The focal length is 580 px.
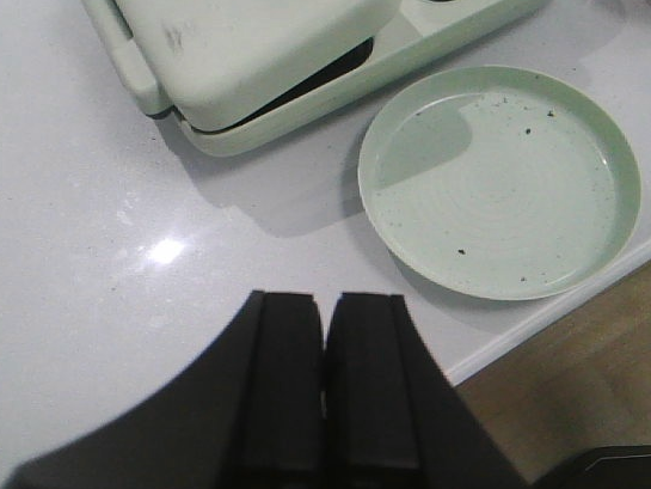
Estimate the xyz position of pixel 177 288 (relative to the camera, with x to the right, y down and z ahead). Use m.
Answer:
(-0.099, 0.029, 0.397)

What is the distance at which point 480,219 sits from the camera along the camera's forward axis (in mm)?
395

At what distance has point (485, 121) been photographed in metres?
0.428

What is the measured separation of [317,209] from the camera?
0.414 meters

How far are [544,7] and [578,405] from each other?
794 millimetres

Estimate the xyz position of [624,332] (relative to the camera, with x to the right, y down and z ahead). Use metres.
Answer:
(0.548, 0.161, 1.096)

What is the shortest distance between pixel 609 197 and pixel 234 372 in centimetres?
36.9

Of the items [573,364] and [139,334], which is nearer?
[139,334]

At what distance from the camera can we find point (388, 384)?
87mm

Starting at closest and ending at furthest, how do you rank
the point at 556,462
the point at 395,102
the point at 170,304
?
the point at 170,304 → the point at 395,102 → the point at 556,462

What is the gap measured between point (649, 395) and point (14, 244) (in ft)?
3.399

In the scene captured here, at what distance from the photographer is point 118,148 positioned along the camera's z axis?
1.480 feet

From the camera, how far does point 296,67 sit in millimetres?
356

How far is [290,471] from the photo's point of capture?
7.3 centimetres

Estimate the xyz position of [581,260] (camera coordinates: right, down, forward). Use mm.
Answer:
(162, 10, 375)

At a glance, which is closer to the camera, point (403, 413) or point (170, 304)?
point (403, 413)

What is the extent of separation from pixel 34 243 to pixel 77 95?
0.135 metres

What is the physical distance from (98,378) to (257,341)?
31.4 centimetres

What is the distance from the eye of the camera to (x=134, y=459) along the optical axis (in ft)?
0.220

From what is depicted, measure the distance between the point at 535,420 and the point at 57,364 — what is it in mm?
887

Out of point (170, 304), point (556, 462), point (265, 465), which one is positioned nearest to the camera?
point (265, 465)

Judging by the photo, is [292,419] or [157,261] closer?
[292,419]

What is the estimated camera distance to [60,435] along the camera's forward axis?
362 millimetres
